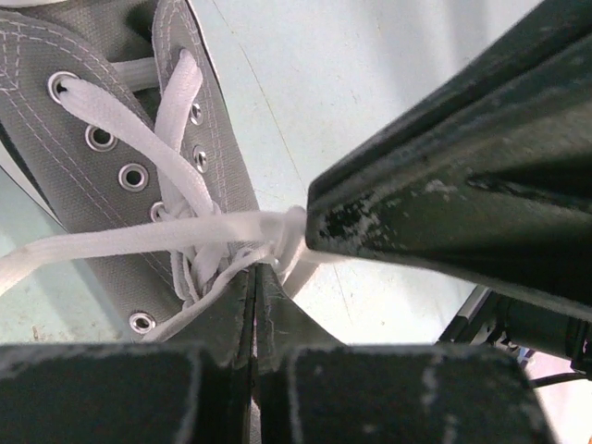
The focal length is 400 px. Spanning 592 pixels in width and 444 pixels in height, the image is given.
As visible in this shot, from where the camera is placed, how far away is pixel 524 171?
0.07 m

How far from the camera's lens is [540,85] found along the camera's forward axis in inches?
2.51

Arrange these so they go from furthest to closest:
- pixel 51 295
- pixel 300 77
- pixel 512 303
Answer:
1. pixel 512 303
2. pixel 300 77
3. pixel 51 295

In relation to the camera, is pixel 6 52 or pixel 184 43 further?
pixel 184 43

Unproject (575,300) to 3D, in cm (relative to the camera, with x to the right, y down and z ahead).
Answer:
(5.5, 1.6, 8.3)

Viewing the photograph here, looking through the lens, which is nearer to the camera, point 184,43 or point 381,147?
point 381,147

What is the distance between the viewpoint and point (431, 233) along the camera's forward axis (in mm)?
82

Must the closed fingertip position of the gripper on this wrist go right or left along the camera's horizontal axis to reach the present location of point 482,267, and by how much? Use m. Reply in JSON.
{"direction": "right", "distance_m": 0.054}

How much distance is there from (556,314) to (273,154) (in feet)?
1.10

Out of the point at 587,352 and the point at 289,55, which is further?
the point at 587,352

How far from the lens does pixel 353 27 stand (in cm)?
25.5

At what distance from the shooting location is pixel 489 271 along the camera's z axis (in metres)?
0.09

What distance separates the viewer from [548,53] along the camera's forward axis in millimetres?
68

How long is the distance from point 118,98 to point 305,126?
13.3 centimetres

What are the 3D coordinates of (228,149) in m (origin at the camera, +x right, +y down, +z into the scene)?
(-0.027, -0.028, 0.153)

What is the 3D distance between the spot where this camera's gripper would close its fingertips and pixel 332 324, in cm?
13.2

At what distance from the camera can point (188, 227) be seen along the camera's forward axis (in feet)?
0.39

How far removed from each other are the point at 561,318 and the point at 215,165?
38.7cm

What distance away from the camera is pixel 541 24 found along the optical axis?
7.1 centimetres

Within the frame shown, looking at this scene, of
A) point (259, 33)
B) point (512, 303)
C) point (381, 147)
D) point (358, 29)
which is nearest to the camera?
point (381, 147)

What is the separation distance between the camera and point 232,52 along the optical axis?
19.5cm

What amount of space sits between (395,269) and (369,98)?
0.13 m

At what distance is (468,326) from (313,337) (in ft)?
1.18

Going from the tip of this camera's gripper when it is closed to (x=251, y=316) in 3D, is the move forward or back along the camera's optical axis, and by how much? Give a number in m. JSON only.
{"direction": "back", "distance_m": 0.054}

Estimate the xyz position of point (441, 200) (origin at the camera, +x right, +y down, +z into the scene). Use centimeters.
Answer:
(2.7, -0.4, 7.6)

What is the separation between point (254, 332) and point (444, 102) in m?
0.06

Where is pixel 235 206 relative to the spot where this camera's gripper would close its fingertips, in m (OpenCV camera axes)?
(-0.008, -0.024, 0.006)
